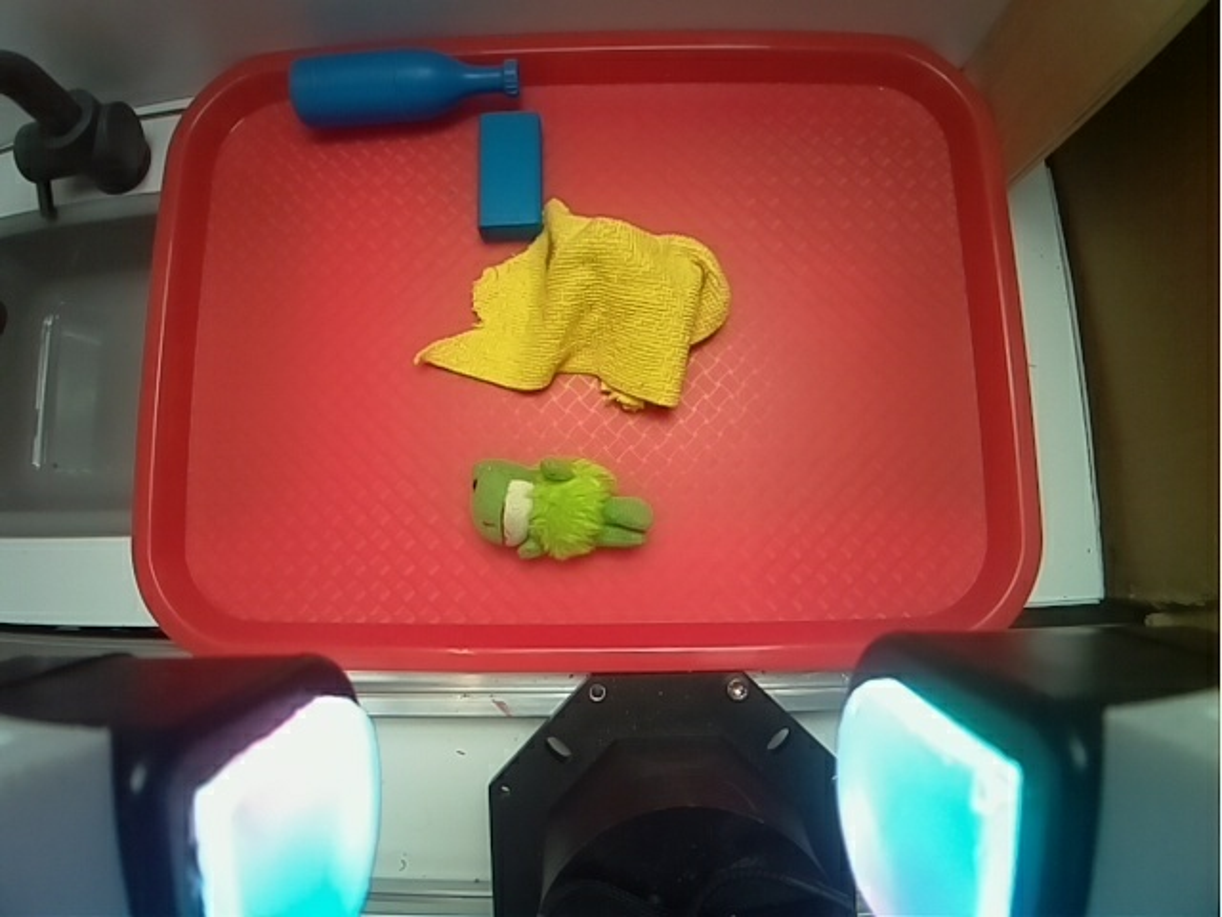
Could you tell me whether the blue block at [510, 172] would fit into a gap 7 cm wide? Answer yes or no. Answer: yes
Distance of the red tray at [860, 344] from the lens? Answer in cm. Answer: 30.3 cm
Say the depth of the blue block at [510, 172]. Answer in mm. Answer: 306 mm
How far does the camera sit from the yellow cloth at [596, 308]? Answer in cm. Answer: 28.9 cm
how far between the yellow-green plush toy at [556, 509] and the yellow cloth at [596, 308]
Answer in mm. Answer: 93 mm
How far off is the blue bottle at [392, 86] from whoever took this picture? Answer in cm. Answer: 30.2 cm
